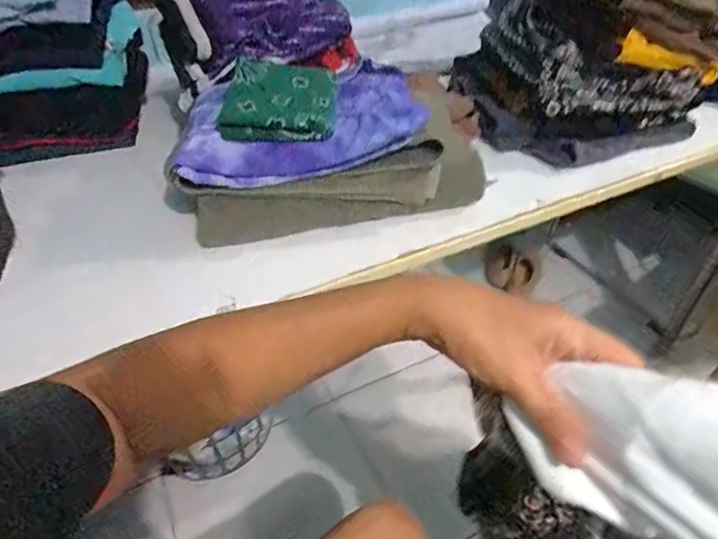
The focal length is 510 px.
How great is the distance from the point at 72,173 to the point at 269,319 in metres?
0.520

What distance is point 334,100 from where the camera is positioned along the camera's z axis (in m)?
0.555

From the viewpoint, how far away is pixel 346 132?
517 millimetres

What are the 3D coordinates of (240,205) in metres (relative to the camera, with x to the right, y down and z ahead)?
(-0.130, -0.070, 0.560)

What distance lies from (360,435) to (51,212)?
807mm

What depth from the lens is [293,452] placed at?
1142mm

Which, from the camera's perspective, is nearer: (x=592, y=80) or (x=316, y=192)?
(x=316, y=192)

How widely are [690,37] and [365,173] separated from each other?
43.5 cm

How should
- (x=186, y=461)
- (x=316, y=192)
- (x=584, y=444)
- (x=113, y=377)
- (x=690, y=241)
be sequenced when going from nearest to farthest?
(x=584, y=444), (x=113, y=377), (x=316, y=192), (x=186, y=461), (x=690, y=241)

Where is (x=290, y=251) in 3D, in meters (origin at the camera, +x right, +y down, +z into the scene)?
(-0.077, -0.021, 0.577)

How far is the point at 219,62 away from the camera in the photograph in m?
0.627

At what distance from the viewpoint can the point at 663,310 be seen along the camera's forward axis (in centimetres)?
149.8

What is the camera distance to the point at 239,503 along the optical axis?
3.510 feet

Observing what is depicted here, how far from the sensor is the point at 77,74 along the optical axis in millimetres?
603

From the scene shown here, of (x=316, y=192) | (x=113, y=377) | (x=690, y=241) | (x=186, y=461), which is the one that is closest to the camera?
(x=113, y=377)

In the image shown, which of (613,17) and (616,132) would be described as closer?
(613,17)

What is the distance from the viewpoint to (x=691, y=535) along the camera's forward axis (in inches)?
8.90

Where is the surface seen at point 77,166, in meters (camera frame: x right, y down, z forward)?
(-0.374, -0.137, 0.680)

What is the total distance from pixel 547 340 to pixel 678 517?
0.308ft

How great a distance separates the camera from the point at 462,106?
71.2 centimetres

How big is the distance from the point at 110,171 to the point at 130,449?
0.549m

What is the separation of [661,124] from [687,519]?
0.597 meters

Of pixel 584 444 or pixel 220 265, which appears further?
pixel 220 265
